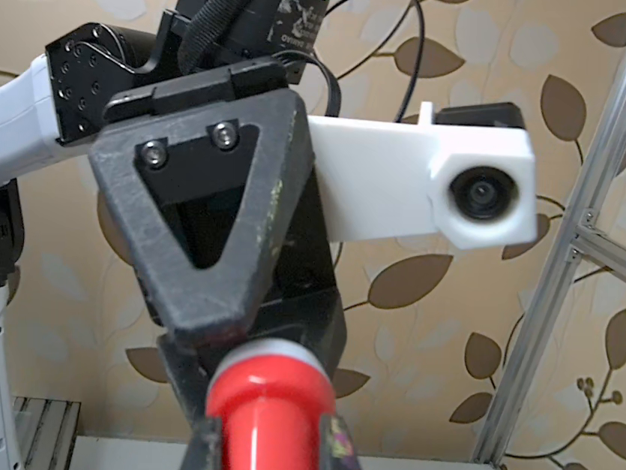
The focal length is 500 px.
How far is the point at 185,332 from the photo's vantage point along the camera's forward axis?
0.11 meters

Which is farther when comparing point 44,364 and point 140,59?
point 44,364

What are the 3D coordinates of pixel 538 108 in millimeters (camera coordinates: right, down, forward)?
(343, -186, 791)

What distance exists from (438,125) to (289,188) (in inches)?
3.24

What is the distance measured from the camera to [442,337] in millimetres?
920

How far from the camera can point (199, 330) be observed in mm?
108

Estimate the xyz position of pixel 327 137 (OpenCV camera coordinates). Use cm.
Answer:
(0.5, -3.4, 18.5)

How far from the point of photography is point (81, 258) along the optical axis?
2.297 feet

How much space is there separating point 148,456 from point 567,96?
80.4 centimetres

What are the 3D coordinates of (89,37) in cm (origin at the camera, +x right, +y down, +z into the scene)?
(-12.2, -10.1, 25.5)

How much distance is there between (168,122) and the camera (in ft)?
0.51

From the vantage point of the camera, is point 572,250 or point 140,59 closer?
point 140,59

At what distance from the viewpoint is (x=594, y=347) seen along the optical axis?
853 mm

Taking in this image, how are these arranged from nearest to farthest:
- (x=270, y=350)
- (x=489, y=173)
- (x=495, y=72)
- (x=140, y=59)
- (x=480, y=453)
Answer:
(x=270, y=350) < (x=489, y=173) < (x=140, y=59) < (x=495, y=72) < (x=480, y=453)

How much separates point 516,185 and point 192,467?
0.15 meters

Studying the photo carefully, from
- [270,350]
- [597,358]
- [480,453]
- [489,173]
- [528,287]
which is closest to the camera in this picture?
[270,350]

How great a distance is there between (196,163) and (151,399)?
2.452 feet

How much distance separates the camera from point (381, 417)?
0.95 metres

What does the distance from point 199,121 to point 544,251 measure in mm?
864

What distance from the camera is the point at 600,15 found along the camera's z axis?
0.76 metres

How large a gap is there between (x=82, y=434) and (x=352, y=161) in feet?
2.61

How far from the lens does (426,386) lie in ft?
3.12

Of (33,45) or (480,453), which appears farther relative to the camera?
(480,453)
